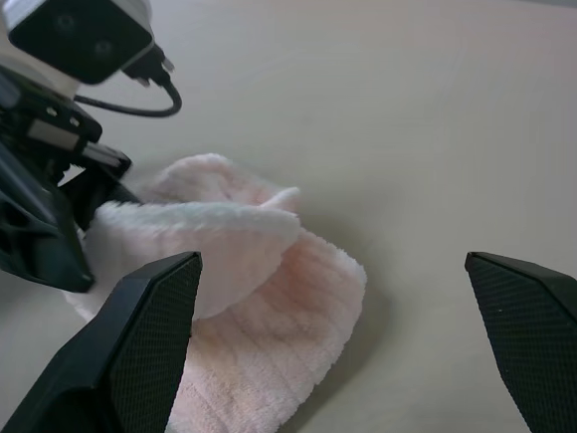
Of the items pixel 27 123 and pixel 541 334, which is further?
pixel 27 123

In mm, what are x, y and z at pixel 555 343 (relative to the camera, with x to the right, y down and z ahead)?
(47, 22, 68)

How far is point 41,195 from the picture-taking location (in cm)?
12.0

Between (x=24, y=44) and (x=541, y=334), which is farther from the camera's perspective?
(x=24, y=44)

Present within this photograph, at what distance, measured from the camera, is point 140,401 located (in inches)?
2.52

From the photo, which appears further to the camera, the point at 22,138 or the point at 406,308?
the point at 406,308

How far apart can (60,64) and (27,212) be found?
0.083 metres

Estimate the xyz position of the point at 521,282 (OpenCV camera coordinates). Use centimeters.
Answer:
(4.7, 1.3, 7.8)

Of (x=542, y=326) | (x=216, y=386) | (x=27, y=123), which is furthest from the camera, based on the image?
(x=216, y=386)

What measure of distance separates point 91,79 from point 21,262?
0.323 feet

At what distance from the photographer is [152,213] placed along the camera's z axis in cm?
13.3

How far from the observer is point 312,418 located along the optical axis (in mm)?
188

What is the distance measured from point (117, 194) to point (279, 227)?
0.091 meters

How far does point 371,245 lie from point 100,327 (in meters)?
0.209

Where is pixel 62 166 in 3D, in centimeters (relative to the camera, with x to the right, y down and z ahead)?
(-10.1, -2.2, 17.6)

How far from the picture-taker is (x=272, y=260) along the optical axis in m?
0.168

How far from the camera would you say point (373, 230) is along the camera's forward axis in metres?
0.263

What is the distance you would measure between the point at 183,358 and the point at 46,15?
0.144 meters

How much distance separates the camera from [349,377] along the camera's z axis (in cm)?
19.8

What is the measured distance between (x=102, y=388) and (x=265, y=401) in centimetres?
15.2

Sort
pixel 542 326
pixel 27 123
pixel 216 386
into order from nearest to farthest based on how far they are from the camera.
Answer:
pixel 542 326
pixel 27 123
pixel 216 386

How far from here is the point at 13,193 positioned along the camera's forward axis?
121mm

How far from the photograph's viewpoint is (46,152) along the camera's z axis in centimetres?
16.6
